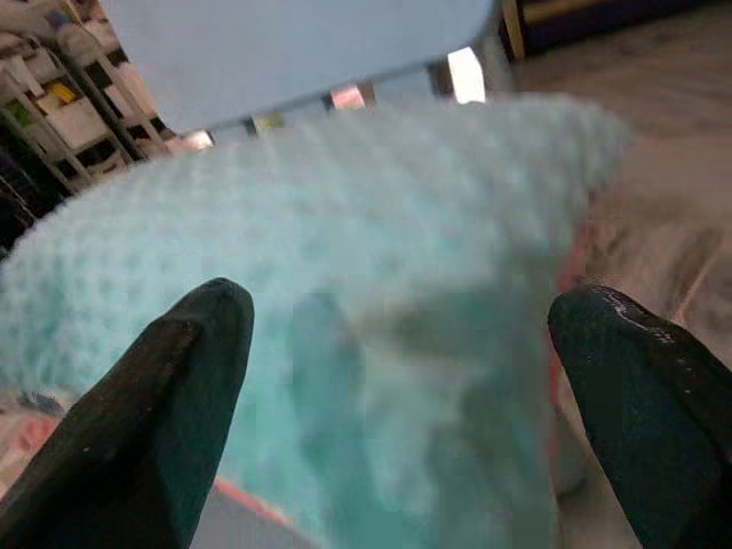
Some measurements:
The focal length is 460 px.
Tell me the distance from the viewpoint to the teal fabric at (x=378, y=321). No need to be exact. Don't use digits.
fourteen centimetres

